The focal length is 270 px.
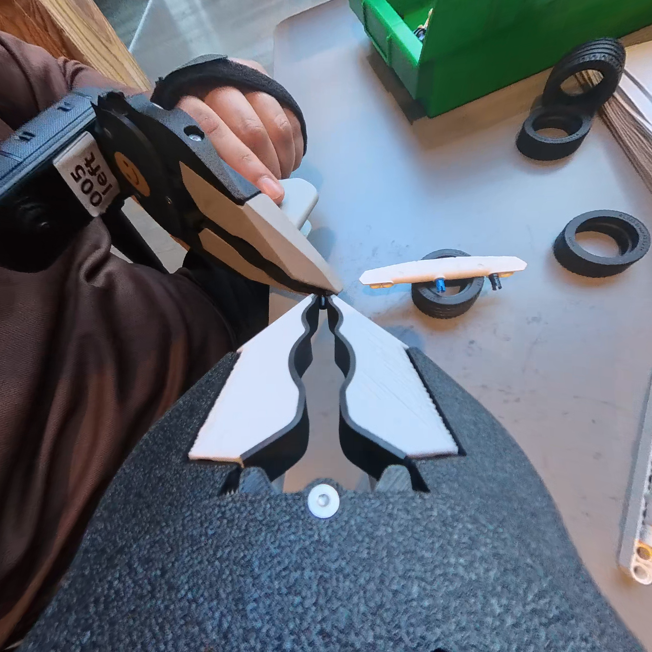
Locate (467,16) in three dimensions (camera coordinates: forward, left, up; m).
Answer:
(0.192, -0.099, 0.218)

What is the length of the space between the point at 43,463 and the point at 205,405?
7.13 inches

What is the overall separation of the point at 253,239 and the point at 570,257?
19.6 centimetres

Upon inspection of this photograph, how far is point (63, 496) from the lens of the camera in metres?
0.178

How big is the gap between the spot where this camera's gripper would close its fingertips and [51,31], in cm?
72.3

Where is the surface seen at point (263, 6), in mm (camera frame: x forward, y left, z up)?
(2073, 475, 2418)

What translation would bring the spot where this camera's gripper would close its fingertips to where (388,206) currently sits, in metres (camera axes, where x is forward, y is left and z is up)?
(0.082, -0.055, 0.089)

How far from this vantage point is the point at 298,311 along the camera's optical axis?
119 millimetres

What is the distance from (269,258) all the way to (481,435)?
0.124 meters

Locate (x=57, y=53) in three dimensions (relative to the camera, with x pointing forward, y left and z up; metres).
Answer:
(0.478, 0.468, 0.476)

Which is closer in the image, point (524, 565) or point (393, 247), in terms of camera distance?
point (524, 565)

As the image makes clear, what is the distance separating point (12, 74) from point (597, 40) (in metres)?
0.469

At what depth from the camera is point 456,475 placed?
0.060 metres

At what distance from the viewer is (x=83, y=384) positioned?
19.2 cm

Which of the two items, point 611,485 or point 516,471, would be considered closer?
point 516,471

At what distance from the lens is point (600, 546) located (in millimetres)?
131

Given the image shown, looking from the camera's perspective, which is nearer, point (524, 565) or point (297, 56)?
point (524, 565)

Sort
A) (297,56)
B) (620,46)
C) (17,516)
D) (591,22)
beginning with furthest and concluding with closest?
1. (297,56)
2. (591,22)
3. (620,46)
4. (17,516)

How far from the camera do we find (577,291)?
0.174 meters

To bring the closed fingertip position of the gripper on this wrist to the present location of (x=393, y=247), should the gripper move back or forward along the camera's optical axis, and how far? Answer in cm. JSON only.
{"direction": "forward", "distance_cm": 6.7}

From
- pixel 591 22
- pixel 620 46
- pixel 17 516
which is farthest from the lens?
pixel 591 22

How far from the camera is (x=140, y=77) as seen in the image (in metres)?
0.623

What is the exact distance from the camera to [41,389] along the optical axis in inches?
6.91

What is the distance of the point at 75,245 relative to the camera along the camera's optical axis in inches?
9.15

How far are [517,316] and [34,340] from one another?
0.312 m

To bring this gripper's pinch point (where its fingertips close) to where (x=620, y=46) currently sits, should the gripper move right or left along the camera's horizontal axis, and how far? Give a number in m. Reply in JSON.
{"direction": "right", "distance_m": 0.200}

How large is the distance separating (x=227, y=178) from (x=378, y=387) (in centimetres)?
11.8
